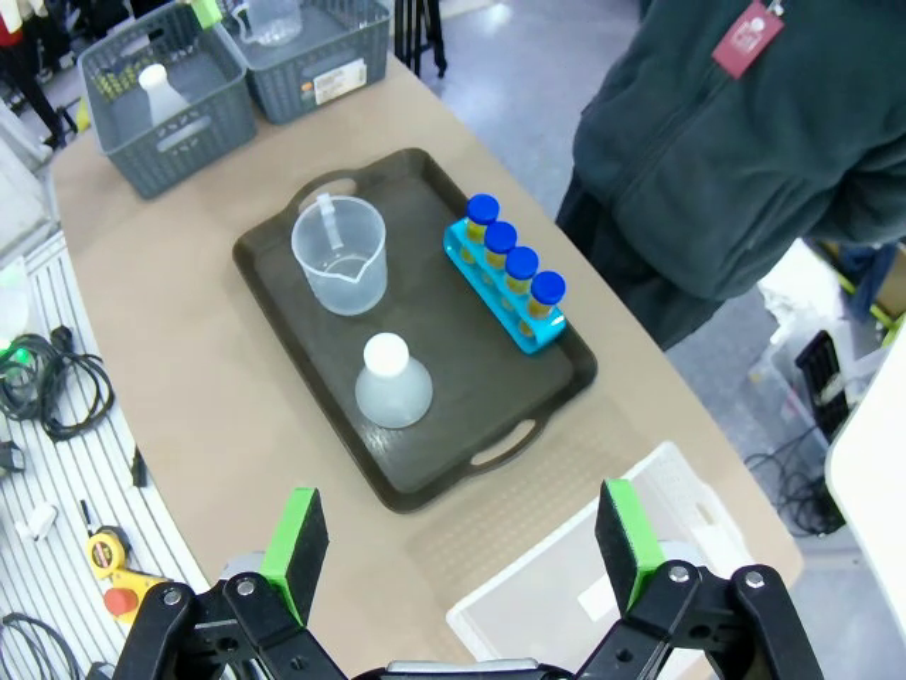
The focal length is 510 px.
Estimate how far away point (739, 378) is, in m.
1.598
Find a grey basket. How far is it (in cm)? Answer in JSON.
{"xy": [156, 156], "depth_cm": 57.4}
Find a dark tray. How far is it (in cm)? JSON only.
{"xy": [491, 388], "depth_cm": 57.7}
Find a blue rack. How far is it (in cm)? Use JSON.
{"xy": [489, 282], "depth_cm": 58.3}
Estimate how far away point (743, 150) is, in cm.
45.1
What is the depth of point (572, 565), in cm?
52.1
